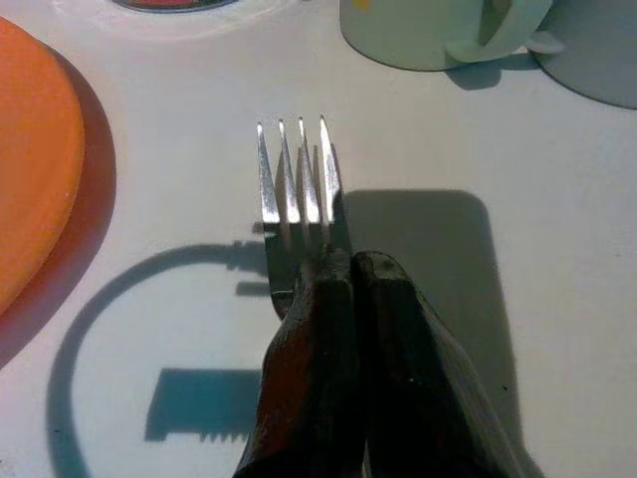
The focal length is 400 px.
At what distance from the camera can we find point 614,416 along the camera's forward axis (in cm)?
9.7

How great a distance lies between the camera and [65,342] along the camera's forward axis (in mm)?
110

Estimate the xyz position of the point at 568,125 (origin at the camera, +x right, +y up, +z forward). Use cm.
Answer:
(9.5, 4.1, 15.3)

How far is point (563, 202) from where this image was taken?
132mm

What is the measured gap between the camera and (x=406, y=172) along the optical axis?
0.460ft

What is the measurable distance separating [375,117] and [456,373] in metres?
0.117

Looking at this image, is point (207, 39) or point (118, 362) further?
point (207, 39)

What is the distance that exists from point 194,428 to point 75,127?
0.107m

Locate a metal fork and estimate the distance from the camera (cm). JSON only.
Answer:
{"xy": [297, 189], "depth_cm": 13.5}

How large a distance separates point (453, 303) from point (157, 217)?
0.314 ft

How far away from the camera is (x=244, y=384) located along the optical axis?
102 mm

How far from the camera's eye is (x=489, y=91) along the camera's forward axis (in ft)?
0.543

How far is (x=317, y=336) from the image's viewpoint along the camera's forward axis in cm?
6.6

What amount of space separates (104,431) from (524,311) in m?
0.111

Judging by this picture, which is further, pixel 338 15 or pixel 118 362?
pixel 338 15

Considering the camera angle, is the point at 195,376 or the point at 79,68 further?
the point at 79,68

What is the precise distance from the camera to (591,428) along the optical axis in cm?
9.5

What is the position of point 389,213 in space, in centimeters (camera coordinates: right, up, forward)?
(2.3, 0.7, 13.0)
